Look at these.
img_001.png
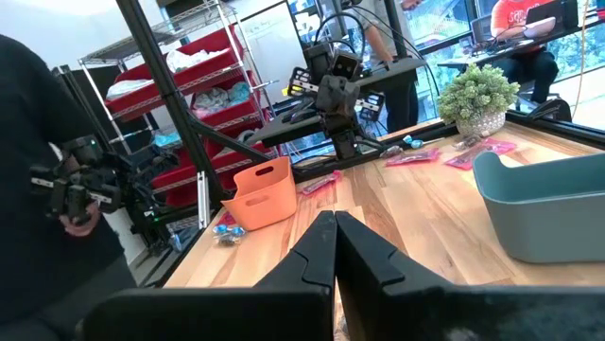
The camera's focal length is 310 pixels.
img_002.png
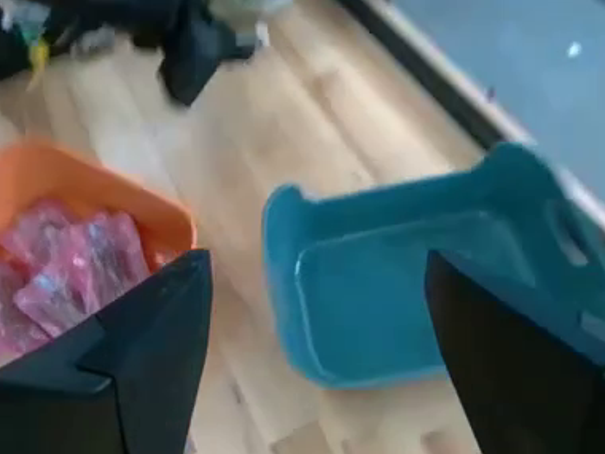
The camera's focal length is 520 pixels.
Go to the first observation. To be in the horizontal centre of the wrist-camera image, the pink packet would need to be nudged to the left.
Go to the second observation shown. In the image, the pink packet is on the left.
